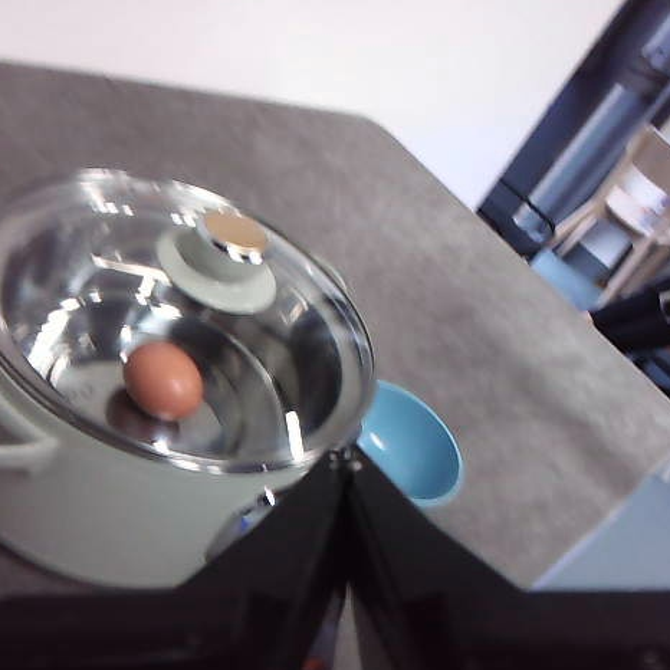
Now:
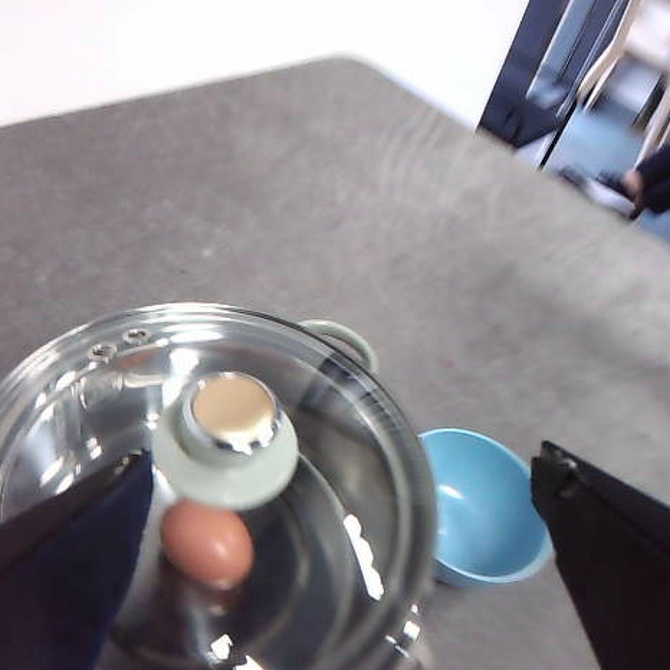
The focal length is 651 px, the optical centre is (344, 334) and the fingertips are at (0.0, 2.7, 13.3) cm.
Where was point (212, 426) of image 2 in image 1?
[215, 234]
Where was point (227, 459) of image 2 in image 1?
[219, 265]
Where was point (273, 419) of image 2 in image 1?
[264, 252]
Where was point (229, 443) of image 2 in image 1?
[225, 248]
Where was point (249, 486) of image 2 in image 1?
[230, 298]
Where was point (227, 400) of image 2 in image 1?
[232, 227]
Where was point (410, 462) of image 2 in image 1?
[360, 355]
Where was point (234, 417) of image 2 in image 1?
[233, 237]
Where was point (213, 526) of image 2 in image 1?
[174, 367]
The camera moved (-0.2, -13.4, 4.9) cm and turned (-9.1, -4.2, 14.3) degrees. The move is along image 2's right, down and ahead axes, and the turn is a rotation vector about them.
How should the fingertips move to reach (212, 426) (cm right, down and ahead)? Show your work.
Same point in image 1: (215, 234)
Lens distortion: small
Corrected for the turn = (215, 234) rotated by (9.1, 4.2, -14.3) degrees = (226, 158)
Parallax in y = 158 - 426 = -268 px
Pixels from centre = 158 - 334 = -176 px
Depth = (focal length * move down - pixels from centre * move ahead) / parallax = (651 * (-13.4) - (-176) * 4.9) / (-268) = (-8723.4 - (-862.4)) / (-268) = -7861 / (-268) = 29.3 cm
Right of the camera = (x - centre x) * depth / focal length = (212 - 344) * 29.3 / 651 = -5.9 cm
Down from the camera = (y - centre y) * depth / focal length = (426 - 334) * 29.3 / 651 = 4.1 cm
From the fingertips = (right, down, depth) - fingertips = (-5.9, 4.1, 29.3) - (0.0, 2.7, 13.3) = (-5.9, 1.4, 16.0) cm
Would the fingertips close on that exact spot? no
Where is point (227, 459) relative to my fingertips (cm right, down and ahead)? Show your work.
Same point in image 1: (219, 265)
Lens distortion: small
Corrected for the turn = (219, 265) rotated by (9.1, 4.2, -14.3) degrees = (239, 188)
Parallax in y = 188 - 459 = -271 px
Pixels from centre = 188 - 334 = -146 px
Depth = (focal length * move down - pixels from centre * move ahead) / parallax = (651 * (-13.4) - (-146) * 4.9) / (-271) = (-8723.4 - (-715.4)) / (-271) = -8008 / (-271) = 29.5 cm
Right of the camera = (x - centre x) * depth / focal length = (227 - 344) * 29.5 / 651 = -5.3 cm
Down from the camera = (y - centre y) * depth / focal length = (459 - 334) * 29.5 / 651 = 5.7 cm
From the fingertips = (right, down, depth) - fingertips = (-5.3, 5.7, 29.5) - (0.0, 2.7, 13.3) = (-5.3, 3.0, 16.2) cm
Would the fingertips close on that exact spot? no
